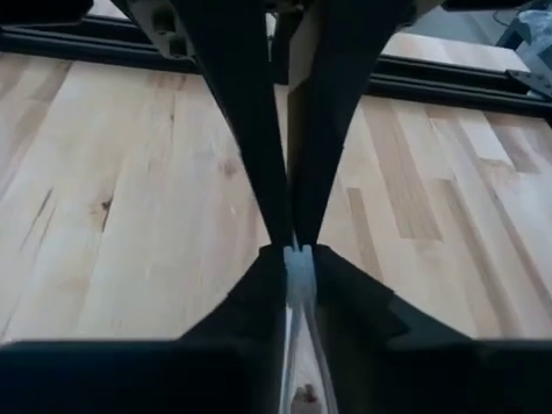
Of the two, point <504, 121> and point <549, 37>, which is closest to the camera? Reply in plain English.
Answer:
point <504, 121>
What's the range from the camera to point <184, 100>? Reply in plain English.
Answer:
Roughly 42.2 centimetres.
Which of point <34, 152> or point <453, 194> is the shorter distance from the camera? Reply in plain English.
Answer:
Point <34, 152>, I think.
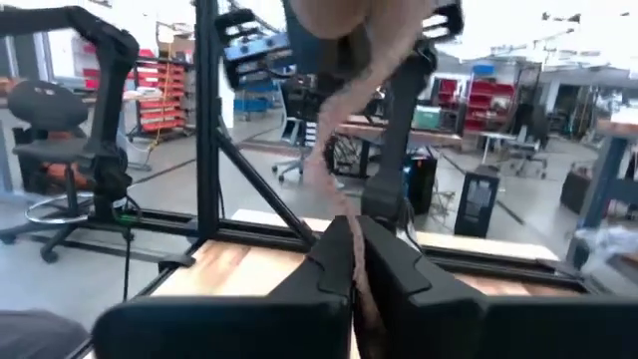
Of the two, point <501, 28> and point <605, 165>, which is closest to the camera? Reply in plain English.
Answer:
point <605, 165>
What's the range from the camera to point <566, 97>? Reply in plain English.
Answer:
Roughly 457.7 centimetres.
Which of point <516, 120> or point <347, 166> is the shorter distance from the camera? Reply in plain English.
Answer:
Point <347, 166>, I think.
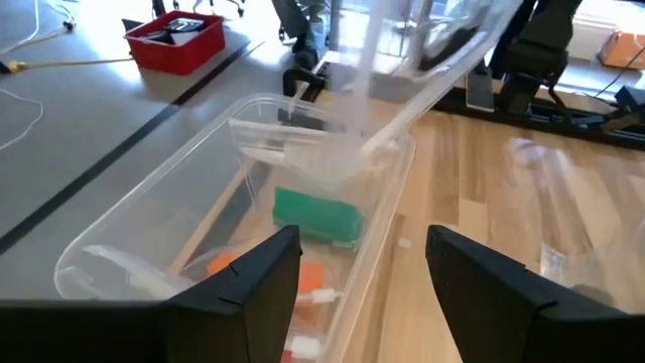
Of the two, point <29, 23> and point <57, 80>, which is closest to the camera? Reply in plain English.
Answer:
point <57, 80>
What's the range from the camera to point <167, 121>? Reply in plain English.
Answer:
Roughly 187.2 centimetres.
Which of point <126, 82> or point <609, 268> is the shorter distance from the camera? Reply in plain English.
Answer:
Point <609, 268>, I think.
